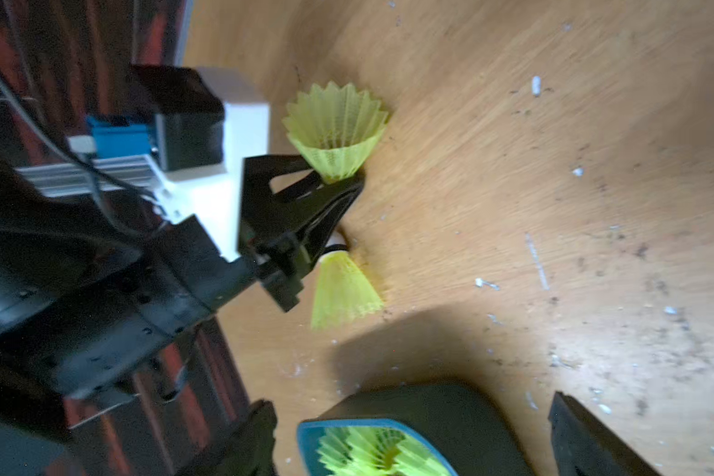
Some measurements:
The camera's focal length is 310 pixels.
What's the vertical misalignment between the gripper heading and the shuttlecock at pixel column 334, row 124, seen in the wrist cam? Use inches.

2.3 inches up

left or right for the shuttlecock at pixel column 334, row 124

left

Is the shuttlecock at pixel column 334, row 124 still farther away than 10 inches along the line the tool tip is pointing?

no

